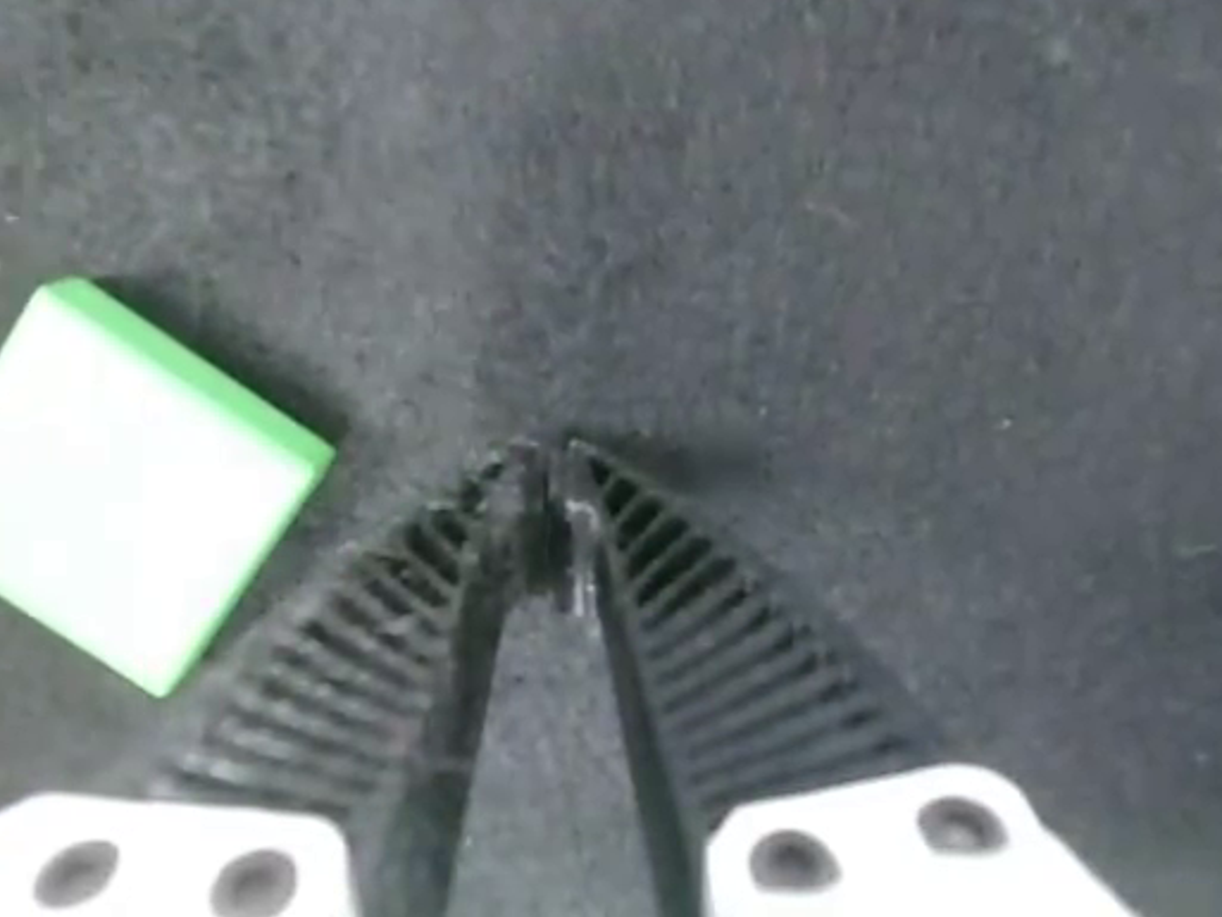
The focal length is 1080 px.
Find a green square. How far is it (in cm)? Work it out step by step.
Position in the image: (117, 482)
Endpoints: (25, 610), (196, 358)
Apparent size = sqrt((196 - 25)**2 + (610 - 358)**2) = 305 px
True size ~ 3.6 cm
Depth = focal length * true size / apparent size = 1080 * 3.6 / 305 = 12.7 cm
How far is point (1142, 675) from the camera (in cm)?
12.4
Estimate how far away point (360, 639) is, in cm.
9.3
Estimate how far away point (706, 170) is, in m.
0.116
